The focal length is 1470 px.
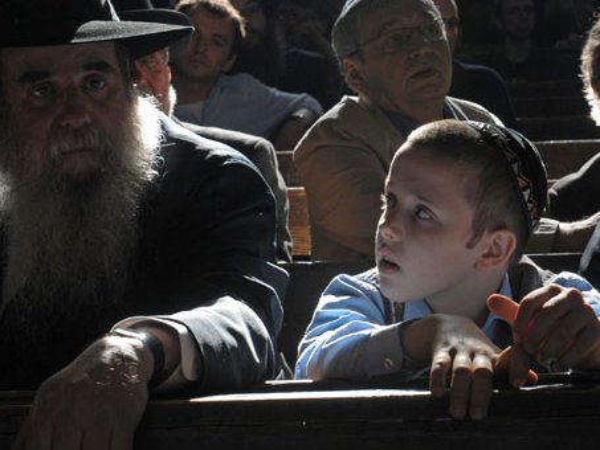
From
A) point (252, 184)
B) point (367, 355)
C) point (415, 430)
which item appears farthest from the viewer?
point (252, 184)

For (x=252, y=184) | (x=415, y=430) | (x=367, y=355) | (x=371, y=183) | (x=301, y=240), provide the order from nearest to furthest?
1. (x=415, y=430)
2. (x=367, y=355)
3. (x=252, y=184)
4. (x=371, y=183)
5. (x=301, y=240)

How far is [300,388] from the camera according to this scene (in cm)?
226

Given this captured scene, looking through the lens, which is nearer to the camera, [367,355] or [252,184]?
[367,355]

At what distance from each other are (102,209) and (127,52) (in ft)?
1.49

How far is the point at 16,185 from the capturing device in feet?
10.9

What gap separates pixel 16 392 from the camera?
85.9 inches

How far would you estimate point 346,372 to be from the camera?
252 cm

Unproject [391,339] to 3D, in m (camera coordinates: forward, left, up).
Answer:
(2.45, -0.15, -0.19)

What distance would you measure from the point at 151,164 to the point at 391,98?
1738mm

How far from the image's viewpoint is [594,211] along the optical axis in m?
4.92

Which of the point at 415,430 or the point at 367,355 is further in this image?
the point at 367,355

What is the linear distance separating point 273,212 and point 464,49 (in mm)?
8743

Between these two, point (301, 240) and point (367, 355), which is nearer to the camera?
point (367, 355)

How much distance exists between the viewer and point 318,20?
31.2 feet

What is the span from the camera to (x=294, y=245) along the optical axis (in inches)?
223

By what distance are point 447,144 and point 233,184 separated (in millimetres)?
685

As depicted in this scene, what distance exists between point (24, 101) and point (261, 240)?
671mm

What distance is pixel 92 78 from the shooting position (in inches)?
130

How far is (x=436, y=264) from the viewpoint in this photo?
8.59 ft

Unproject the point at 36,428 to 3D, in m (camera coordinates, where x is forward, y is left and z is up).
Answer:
(1.96, 0.35, -0.27)

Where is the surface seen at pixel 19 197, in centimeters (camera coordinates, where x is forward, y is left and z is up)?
(334, 64, 6)

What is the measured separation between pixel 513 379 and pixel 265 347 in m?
0.77
